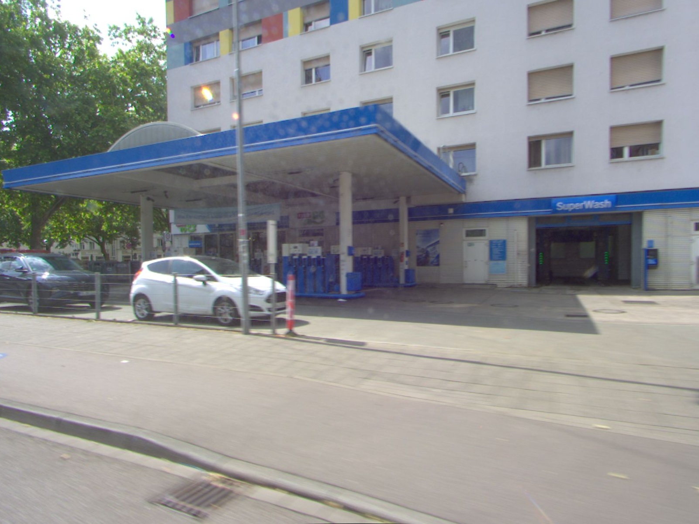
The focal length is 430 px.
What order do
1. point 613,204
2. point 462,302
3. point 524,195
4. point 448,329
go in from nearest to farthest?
point 448,329 < point 462,302 < point 613,204 < point 524,195

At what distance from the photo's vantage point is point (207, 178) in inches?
716

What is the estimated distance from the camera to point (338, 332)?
26.6 feet

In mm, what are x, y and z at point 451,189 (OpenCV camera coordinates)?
(4437, -3003, 18532)

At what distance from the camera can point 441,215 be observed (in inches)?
820

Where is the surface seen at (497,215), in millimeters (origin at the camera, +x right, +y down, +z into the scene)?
(6824, -2064, 19690)

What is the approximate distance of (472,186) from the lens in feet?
66.4

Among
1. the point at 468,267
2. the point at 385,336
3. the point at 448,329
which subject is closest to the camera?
the point at 385,336

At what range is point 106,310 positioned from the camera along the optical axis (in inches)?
479

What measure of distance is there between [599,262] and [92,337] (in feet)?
83.0

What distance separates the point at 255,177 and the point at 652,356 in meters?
14.3

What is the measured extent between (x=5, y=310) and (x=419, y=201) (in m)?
16.0

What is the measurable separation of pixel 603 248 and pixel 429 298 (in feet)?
47.9

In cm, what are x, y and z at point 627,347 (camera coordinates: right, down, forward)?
(439, 130, 668)

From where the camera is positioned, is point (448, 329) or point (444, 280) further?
point (444, 280)

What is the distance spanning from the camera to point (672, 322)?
974cm

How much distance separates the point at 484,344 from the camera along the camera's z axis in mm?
6994

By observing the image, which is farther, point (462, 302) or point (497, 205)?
point (497, 205)

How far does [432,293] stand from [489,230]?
479cm

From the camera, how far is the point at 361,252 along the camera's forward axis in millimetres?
21906

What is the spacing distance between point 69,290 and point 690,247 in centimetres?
2168

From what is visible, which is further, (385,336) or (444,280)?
(444,280)

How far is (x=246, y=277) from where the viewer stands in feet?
26.0
